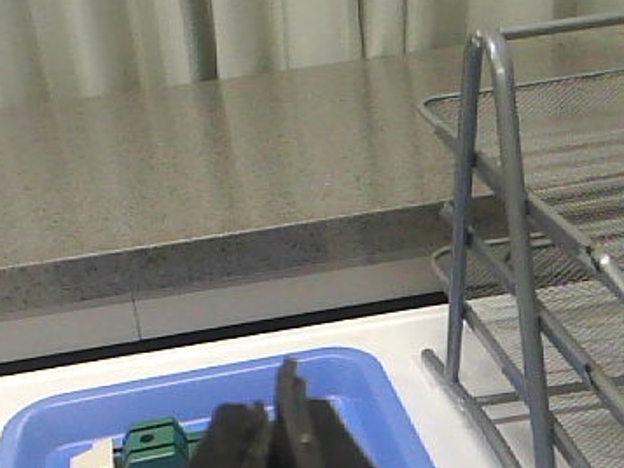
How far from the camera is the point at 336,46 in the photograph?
1.27m

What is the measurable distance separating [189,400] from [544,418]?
0.26 metres

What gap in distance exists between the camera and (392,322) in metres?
0.72

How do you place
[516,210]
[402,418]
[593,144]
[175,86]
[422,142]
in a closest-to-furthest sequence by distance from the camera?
[516,210] < [402,418] < [593,144] < [422,142] < [175,86]

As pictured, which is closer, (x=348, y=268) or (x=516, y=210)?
(x=516, y=210)

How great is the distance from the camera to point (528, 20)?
4.259 feet

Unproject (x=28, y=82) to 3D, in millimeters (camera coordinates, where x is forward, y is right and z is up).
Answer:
(1248, -415, 221)

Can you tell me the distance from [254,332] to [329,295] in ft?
0.24

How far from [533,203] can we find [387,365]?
0.27 m

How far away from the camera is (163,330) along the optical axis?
72.4 centimetres

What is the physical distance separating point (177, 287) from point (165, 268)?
2.1 cm

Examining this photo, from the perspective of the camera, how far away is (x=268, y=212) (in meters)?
0.73

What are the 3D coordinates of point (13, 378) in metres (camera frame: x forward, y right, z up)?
(0.694, -0.246, -0.119)

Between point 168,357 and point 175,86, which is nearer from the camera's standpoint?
point 168,357

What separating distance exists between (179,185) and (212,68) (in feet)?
1.64

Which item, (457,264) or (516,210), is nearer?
(516,210)

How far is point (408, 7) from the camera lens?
4.175 feet

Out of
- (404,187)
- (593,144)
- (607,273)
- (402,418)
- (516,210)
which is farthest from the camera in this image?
(404,187)

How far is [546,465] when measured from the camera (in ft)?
1.45

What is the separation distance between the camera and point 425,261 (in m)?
0.74

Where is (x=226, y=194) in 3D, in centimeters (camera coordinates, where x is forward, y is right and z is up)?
(78.3, -7.9, 3.6)

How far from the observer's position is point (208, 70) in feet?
4.20

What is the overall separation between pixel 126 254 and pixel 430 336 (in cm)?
25.4
